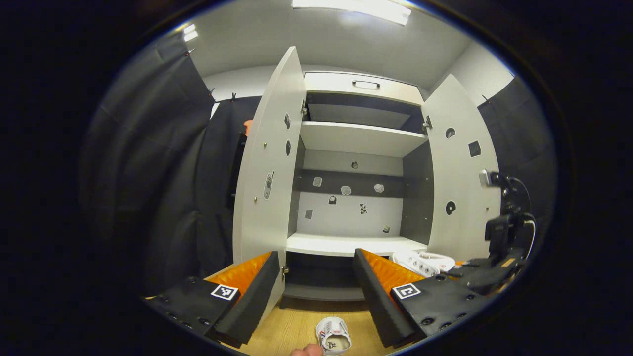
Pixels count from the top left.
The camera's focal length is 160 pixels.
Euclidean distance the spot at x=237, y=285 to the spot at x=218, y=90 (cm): 221.3
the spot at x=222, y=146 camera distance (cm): 98.5
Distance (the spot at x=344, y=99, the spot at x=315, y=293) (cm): 87.8
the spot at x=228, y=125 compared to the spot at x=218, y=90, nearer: spot at x=228, y=125
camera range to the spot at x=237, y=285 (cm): 7.8
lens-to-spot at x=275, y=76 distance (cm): 24.7
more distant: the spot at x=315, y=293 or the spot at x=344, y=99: spot at x=344, y=99
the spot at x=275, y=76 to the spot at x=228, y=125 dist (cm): 102.3
